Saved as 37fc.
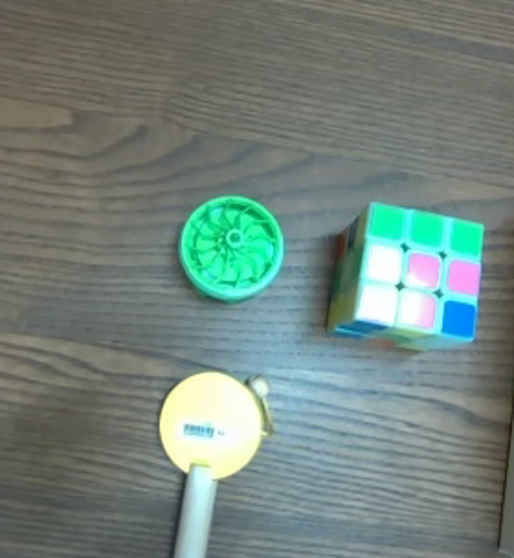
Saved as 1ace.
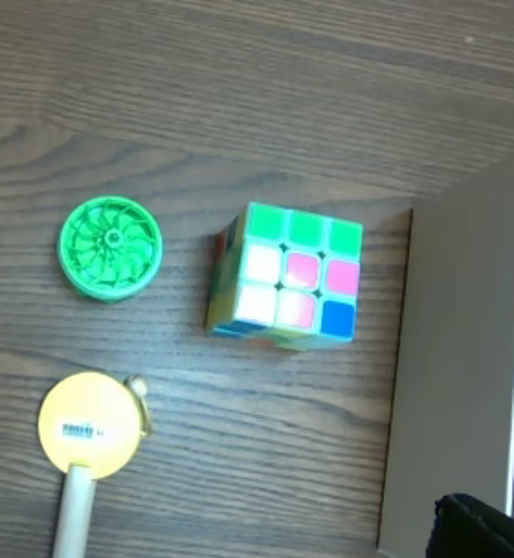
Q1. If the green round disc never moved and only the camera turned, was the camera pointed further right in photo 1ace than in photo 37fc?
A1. Yes

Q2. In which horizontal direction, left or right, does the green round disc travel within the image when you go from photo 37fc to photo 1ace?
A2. Left

